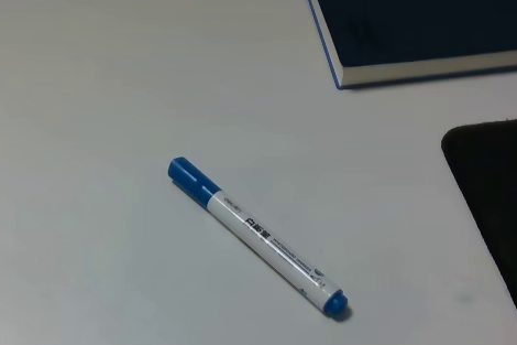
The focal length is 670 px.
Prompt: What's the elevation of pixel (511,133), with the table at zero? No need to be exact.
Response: About 0 cm

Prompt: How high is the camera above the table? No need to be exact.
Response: About 33 cm

